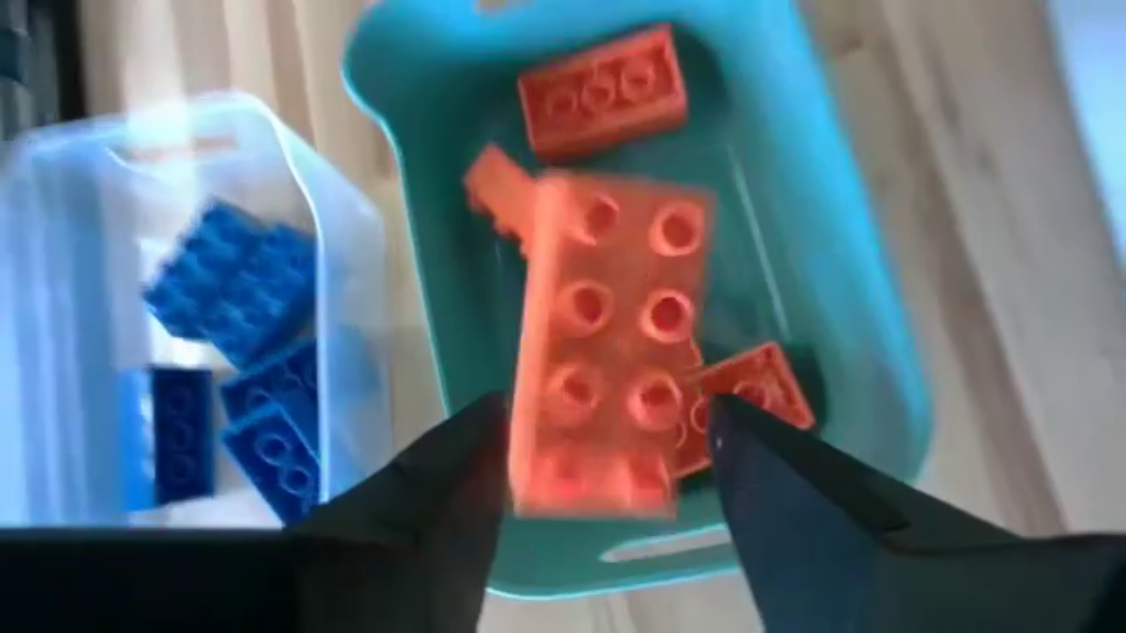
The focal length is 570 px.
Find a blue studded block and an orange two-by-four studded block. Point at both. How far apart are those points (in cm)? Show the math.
Blue studded block: pixel (224, 236), depth: about 26.6 cm
Orange two-by-four studded block: pixel (620, 229), depth: about 11.2 cm
Difference in the image plane: about 17.3 cm
Depth difference = 26.6 - 11.2 = 15.4 cm
Straight-line distance = sqrt(difference in the image plane^2 + depth difference^2) = sqrt(17.3^2 + 15.4^2) = 23.2 cm
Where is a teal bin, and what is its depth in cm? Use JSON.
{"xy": [803, 292], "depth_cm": 22.2}
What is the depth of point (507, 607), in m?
0.24
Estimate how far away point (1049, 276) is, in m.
0.20
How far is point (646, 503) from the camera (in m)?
0.11
